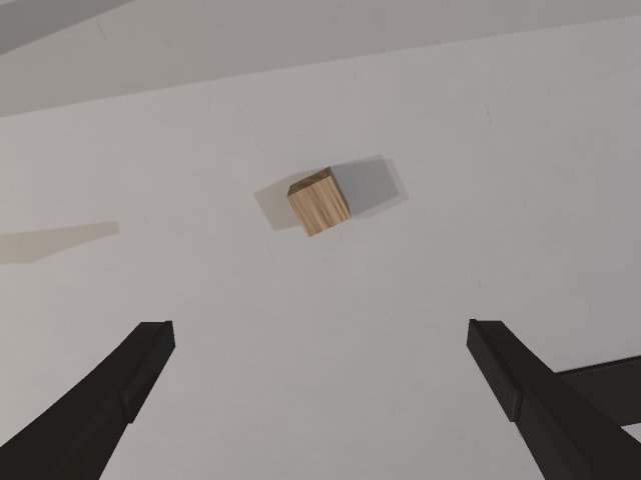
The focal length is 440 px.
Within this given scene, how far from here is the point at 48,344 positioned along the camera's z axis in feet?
1.366

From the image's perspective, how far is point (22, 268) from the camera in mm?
388

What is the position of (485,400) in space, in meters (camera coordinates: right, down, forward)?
(0.164, 0.160, 0.436)

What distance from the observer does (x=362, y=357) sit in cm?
41.9

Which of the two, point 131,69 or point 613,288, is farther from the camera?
point 613,288

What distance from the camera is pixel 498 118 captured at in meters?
0.341

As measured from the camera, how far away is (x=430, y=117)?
341 millimetres

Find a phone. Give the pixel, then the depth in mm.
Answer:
(610, 388), 420 mm

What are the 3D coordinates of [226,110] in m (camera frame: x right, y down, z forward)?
(-0.073, -0.101, 0.340)

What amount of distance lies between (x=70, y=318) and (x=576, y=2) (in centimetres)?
48.9

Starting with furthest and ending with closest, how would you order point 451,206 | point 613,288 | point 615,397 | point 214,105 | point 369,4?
point 615,397 > point 613,288 > point 451,206 > point 214,105 > point 369,4

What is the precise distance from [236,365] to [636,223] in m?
0.377

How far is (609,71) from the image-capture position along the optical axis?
32.9 centimetres

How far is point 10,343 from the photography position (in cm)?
41.6

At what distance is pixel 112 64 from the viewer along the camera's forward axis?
1.079 feet

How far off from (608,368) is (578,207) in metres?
0.165

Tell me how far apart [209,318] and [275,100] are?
20.4cm

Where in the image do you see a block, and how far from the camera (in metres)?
(318, 202), 0.328 metres
